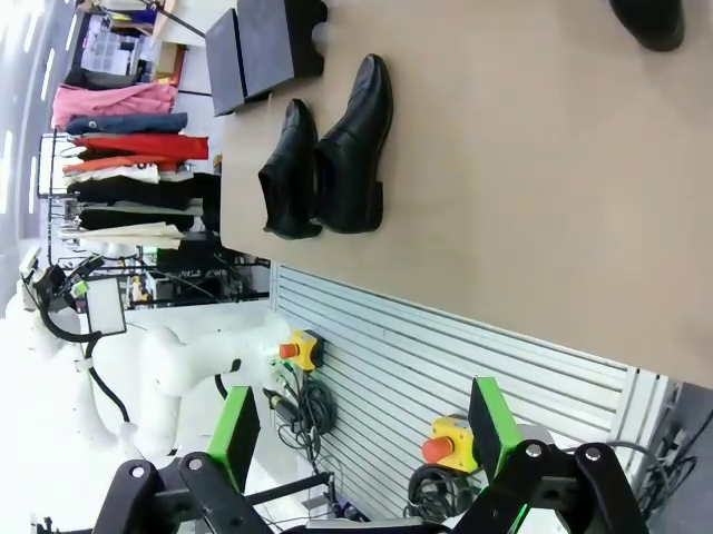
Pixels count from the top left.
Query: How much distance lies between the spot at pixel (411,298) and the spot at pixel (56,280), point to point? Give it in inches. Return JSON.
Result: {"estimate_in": 29.1}
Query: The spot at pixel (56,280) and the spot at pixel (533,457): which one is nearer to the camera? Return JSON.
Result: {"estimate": "spot at pixel (533,457)"}
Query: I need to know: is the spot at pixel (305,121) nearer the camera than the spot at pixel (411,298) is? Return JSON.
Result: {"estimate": false}
